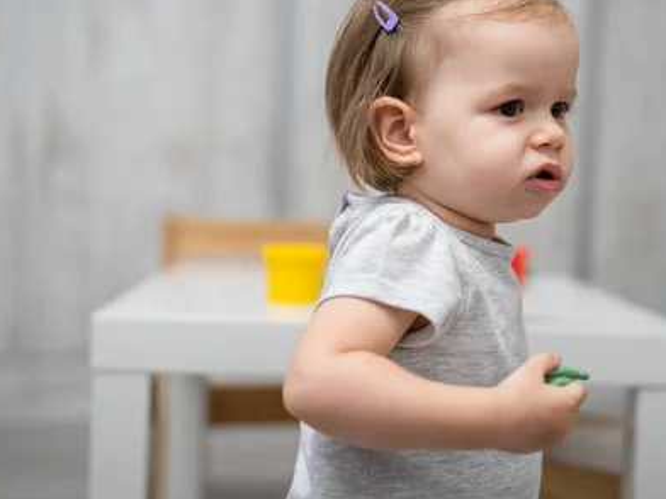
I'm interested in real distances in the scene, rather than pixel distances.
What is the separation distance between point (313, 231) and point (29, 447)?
1.19 m

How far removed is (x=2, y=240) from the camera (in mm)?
2747

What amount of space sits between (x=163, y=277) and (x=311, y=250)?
1.29ft

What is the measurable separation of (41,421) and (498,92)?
2.34m

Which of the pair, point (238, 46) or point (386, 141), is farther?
point (238, 46)

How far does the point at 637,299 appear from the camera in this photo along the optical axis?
3061mm

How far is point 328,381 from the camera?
23.6 inches

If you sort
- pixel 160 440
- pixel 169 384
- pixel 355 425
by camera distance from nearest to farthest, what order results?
pixel 355 425, pixel 169 384, pixel 160 440

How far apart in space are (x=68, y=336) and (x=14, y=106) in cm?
65

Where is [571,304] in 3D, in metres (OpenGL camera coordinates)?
(0.30, -0.07, -1.24)

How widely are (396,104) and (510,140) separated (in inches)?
3.5

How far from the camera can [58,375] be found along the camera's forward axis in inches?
109

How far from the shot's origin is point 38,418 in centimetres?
277

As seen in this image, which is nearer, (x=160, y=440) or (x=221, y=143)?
(x=160, y=440)

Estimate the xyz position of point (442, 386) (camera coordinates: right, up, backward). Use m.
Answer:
(0.07, -0.08, -0.60)

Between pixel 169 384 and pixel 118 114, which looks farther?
pixel 118 114

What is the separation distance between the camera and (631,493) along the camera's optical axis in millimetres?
1034

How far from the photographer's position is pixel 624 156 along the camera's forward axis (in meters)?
3.03

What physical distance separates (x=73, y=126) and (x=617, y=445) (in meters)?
1.97

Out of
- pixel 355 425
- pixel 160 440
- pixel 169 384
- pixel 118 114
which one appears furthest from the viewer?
pixel 118 114

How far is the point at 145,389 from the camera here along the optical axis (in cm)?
101

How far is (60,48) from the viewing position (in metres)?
2.73

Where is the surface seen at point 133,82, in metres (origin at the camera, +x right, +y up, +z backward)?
(-0.55, 0.46, -2.78)
